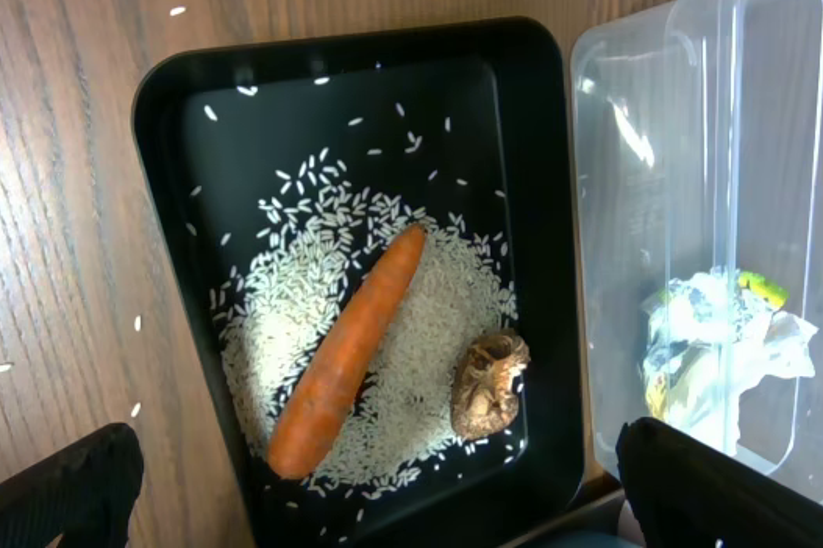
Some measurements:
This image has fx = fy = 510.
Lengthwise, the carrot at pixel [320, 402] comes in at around thirteen centimetres.
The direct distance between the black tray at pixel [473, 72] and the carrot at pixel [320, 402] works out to eighteen centimetres.
